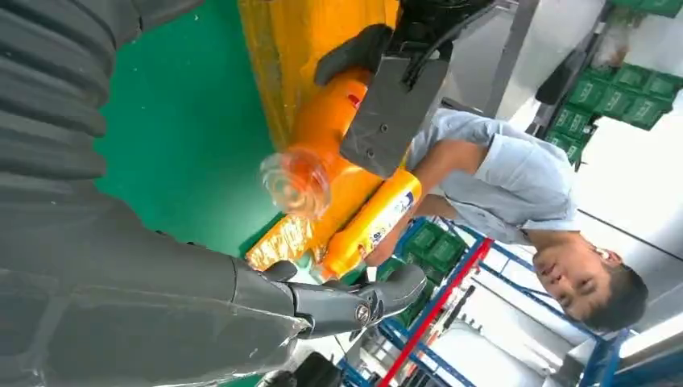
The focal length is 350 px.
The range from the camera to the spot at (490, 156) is 0.768 m.
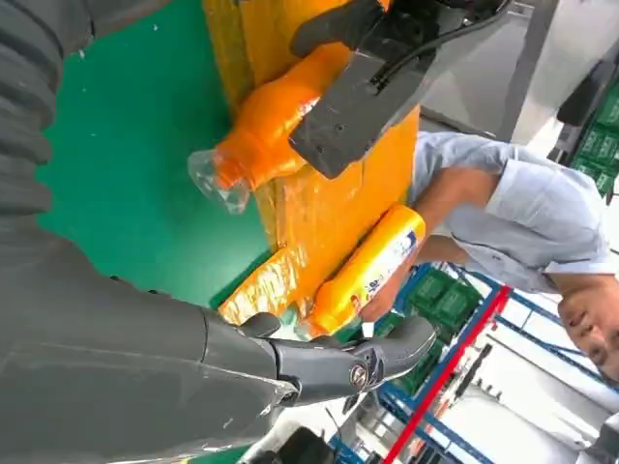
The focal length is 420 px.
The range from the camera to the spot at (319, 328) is 0.623 m.
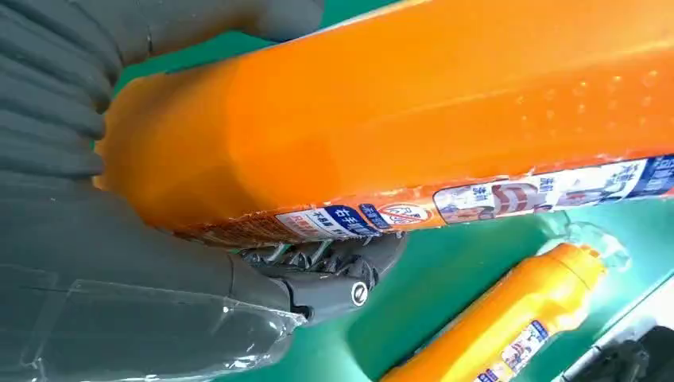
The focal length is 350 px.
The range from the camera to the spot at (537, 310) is 0.293 m.
